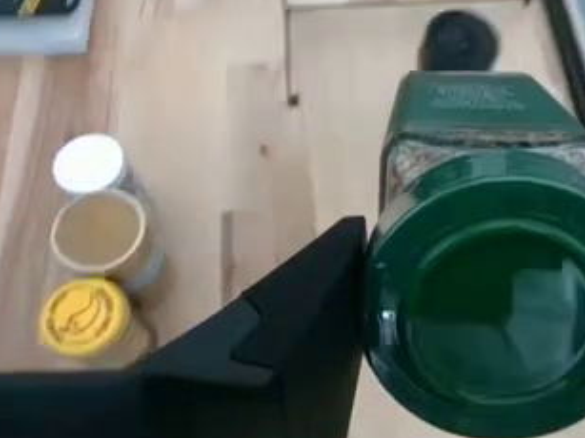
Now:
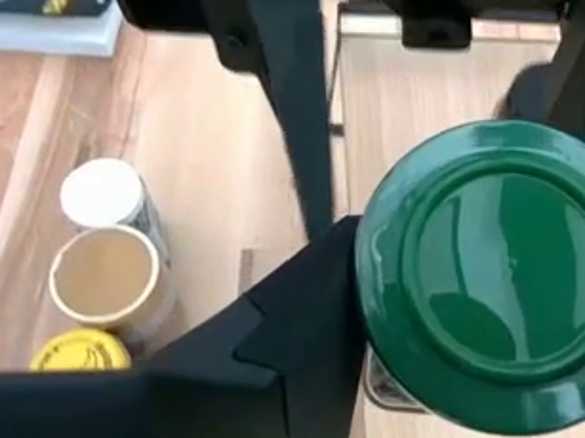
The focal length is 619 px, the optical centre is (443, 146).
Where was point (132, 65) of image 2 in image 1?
[105, 55]
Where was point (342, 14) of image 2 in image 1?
out of view
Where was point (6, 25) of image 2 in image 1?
out of view
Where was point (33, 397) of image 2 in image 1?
on the gripper
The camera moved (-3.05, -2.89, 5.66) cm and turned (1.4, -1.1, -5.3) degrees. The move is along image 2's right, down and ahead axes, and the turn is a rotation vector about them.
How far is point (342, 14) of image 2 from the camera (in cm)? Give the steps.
Match in image 1: out of view, so can't triangulate
Depth ≈ 43.8 cm
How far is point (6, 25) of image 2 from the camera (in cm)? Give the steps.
Match in image 1: out of view, so can't triangulate
Depth ≈ 51.8 cm
